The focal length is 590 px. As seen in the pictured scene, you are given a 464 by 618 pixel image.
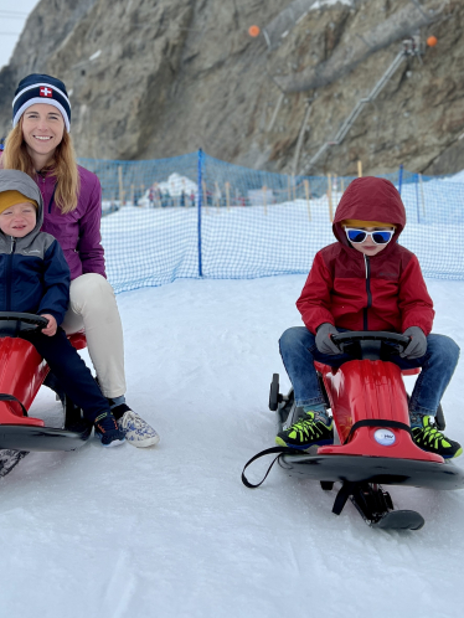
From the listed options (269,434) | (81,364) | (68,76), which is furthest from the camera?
(68,76)

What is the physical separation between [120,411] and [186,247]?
664cm

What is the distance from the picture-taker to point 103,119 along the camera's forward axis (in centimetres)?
3252

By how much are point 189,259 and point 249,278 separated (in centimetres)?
151

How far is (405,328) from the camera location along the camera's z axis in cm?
213

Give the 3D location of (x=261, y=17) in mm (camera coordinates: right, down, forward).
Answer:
(1635, -15682, 30525)

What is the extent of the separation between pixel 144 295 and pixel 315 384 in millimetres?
3736

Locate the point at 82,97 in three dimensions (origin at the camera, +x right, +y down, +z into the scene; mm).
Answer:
(-8964, -12637, 33922)

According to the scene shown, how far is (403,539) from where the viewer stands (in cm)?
182

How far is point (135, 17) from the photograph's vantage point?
33.0m

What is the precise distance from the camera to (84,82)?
33953mm

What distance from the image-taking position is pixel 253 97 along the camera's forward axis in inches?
1160

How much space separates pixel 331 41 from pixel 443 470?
28.4 metres

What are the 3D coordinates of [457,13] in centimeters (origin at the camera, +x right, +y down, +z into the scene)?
(937, -1223, 2382)

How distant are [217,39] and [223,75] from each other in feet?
7.32

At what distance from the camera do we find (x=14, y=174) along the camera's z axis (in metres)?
2.05

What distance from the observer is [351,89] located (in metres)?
25.9

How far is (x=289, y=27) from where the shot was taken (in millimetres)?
28882

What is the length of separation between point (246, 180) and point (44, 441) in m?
22.5

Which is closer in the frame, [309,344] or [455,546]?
[455,546]

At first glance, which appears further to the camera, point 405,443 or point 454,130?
point 454,130

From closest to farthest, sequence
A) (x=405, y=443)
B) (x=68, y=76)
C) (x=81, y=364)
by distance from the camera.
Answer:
(x=405, y=443), (x=81, y=364), (x=68, y=76)

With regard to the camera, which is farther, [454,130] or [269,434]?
[454,130]
